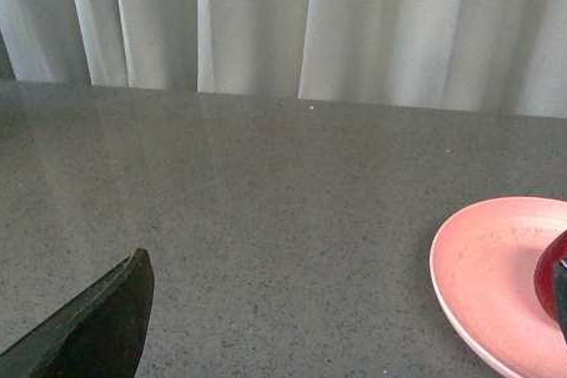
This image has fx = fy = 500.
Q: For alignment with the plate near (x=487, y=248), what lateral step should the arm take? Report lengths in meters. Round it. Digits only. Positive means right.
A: 0.16
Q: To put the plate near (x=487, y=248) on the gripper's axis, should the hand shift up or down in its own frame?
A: down
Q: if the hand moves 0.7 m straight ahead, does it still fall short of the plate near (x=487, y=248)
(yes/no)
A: no
